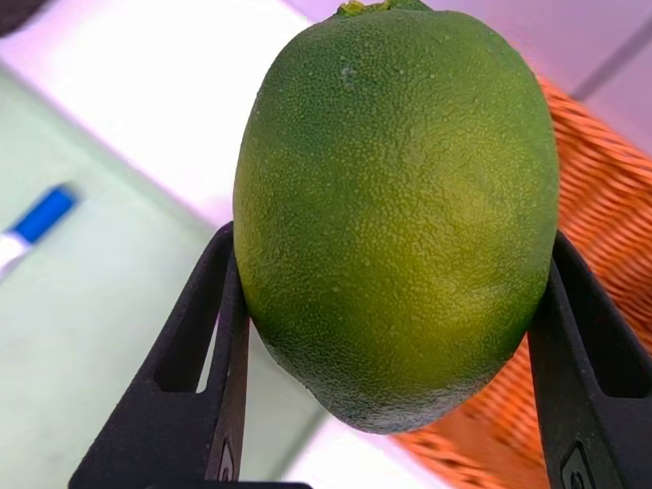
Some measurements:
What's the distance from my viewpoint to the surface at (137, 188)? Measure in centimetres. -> The surface at (137, 188) sits about 32.6 cm away.
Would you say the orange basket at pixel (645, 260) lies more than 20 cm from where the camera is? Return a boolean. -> True
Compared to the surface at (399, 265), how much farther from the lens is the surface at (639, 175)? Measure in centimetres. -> The surface at (639, 175) sits 18.8 cm further back.
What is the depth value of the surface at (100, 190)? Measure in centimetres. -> Its depth is about 32.4 cm.
